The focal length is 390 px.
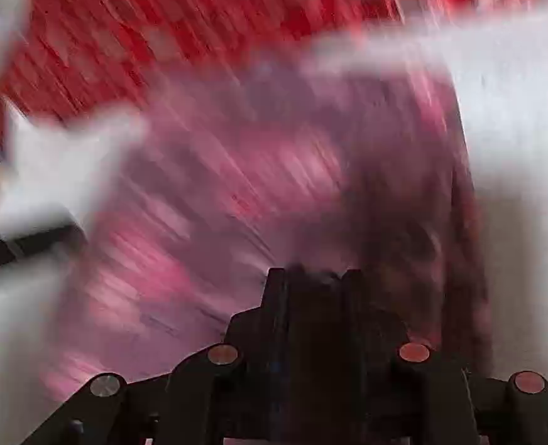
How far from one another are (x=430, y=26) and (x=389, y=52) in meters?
0.042

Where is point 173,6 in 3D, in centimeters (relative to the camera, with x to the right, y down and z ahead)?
(-11.9, -23.9, 37.9)

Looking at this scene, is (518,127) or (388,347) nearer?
(388,347)

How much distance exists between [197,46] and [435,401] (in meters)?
0.450

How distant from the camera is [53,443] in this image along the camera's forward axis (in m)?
0.056

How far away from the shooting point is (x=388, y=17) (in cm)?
32.7

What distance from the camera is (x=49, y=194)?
1.677ft

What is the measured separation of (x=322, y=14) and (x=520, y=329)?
1.110 ft

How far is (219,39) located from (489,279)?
38.5cm

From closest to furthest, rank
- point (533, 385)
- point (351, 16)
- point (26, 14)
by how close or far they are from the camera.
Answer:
point (533, 385) < point (351, 16) < point (26, 14)

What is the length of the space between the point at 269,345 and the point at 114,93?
1.822ft

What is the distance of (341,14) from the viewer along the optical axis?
34.0 centimetres

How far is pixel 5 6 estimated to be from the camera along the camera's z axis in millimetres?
435

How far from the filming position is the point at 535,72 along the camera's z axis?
0.176 m

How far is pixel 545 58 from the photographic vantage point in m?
0.176

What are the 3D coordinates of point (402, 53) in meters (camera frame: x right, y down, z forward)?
(0.094, -0.124, 0.255)

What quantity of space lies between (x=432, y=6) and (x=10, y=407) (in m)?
0.541

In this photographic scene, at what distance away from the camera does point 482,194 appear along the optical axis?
0.161 metres

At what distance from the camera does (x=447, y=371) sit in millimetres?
70

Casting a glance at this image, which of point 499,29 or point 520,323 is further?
point 499,29

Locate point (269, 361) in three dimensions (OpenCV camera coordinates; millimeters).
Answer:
(-1, 31, 83)

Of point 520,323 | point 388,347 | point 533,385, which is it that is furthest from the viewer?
point 520,323

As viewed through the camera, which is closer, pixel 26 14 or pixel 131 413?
pixel 131 413
